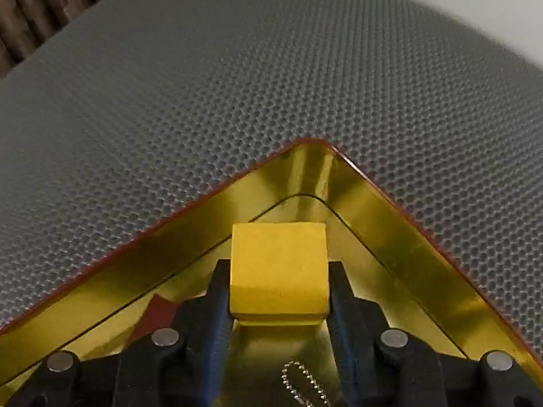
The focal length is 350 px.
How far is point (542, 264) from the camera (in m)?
0.18
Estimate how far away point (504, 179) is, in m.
0.21
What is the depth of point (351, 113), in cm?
24.5
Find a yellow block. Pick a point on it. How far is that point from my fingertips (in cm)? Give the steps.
Where the fingertips would meet: at (288, 270), depth ≈ 12.9 cm
Yellow block: at (279, 270), depth ≈ 10.4 cm
Forward = object depth − fingertip depth = 10.4 − 12.9 = -2.5 cm
Right of the fingertips ≈ -0.3 cm
Down from the fingertips ≈ -0.7 cm
Straight-line distance = √(forward² + right² + down²) = √((-2.5)² + (-0.3)² + (-0.7)²) = 2.6 cm
